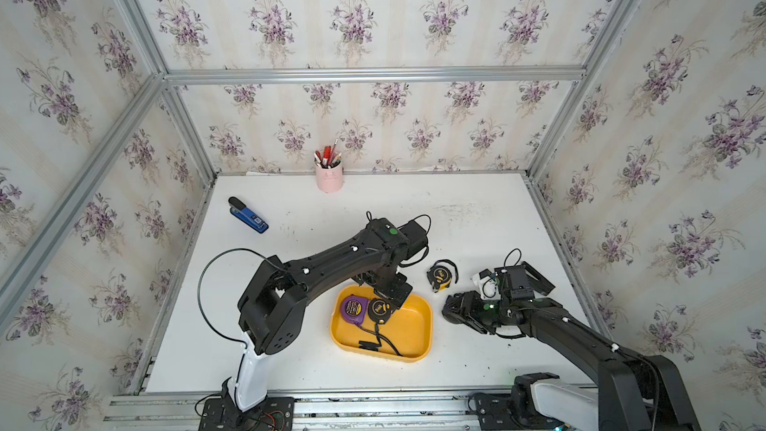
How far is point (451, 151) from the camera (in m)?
1.220
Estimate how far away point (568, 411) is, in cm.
55.5
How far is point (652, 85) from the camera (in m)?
0.789
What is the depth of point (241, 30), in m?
0.891
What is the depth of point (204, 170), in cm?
121.6
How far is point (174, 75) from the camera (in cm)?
95.1
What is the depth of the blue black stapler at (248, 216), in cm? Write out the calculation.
Endpoints: (228, 201), (267, 231)
True size ≈ 16.2 cm
Apparent size = √((267 − 228)² + (231 − 201)²) = 49 px
Focal length ≈ 340 px
Depth = focal length × true size ÷ apparent size = 340 × 16.2 ÷ 49 = 112.4 cm
